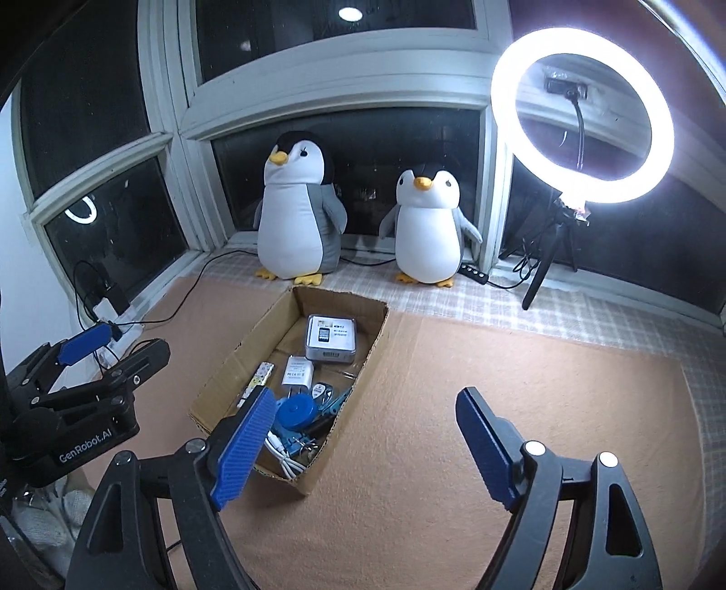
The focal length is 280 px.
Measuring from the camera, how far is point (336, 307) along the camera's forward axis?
429 millimetres

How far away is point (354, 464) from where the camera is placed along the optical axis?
11.29 inches

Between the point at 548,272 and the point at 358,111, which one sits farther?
the point at 548,272

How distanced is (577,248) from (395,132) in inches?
17.48

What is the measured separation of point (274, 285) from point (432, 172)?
0.372m

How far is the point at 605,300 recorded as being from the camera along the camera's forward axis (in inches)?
17.22

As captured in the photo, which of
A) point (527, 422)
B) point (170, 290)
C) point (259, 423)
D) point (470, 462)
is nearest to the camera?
point (259, 423)

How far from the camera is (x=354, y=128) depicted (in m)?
0.460

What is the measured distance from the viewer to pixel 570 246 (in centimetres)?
46.1

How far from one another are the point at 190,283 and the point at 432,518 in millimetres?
695

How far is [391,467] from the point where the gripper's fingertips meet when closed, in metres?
0.204

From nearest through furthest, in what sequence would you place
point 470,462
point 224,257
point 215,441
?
point 215,441, point 470,462, point 224,257

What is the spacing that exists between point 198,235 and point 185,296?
218 millimetres

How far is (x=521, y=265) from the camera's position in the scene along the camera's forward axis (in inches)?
20.11

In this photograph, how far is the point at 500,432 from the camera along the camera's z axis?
0.079 metres

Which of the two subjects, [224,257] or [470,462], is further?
[224,257]

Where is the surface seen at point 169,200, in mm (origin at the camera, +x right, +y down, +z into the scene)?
(-538, -315, 586)

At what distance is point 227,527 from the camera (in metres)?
0.224

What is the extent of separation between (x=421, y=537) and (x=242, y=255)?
2.313 ft

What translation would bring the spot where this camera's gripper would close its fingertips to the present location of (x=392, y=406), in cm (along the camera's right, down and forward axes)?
(3.4, 7.9, 20.9)

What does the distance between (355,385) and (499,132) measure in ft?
1.405

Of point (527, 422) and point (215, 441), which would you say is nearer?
point (215, 441)

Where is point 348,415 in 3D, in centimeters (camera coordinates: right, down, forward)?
(-1.9, 11.9, 31.8)

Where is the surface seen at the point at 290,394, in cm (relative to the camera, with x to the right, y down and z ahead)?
(-9.9, 10.6, 35.4)

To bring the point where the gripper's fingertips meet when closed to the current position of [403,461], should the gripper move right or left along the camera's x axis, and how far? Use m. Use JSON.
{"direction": "right", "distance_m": 0.042}

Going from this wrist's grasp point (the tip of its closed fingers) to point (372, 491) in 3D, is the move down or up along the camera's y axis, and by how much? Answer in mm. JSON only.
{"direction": "down", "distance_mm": 155}

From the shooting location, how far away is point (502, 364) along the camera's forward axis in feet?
1.199
